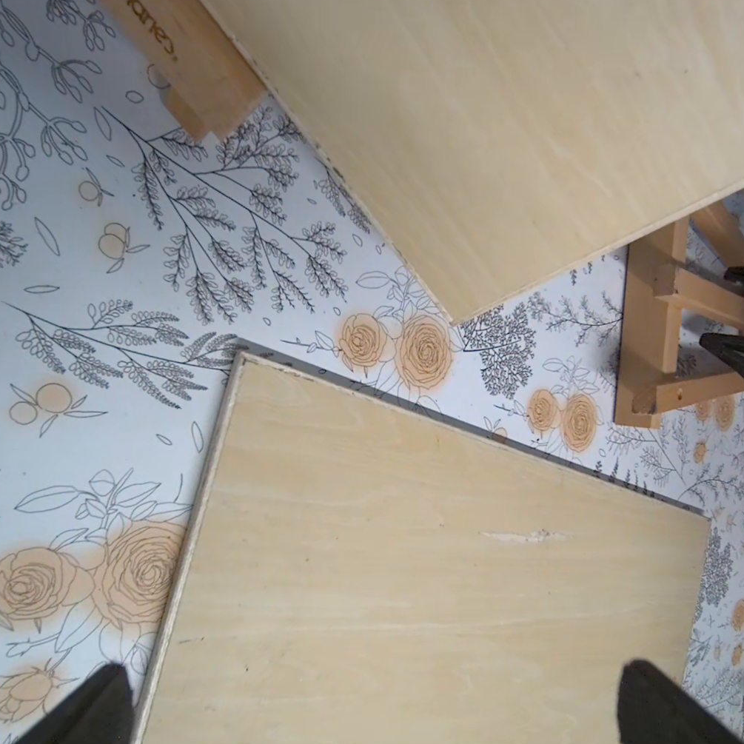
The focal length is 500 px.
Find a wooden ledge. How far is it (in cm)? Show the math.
Location: (189, 60)
Opposite edges: (141, 51), (201, 4)
Apparent span = sqrt((201 - 141)^2 + (51 - 4)^2) = 76 px
True span ≈ 2.4 cm
Distance = focal length * true span / apparent span = 500 * 2.4 / 76 = 15.8 cm
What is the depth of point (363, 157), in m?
0.185
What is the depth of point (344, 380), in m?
0.261
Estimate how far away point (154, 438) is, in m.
0.213
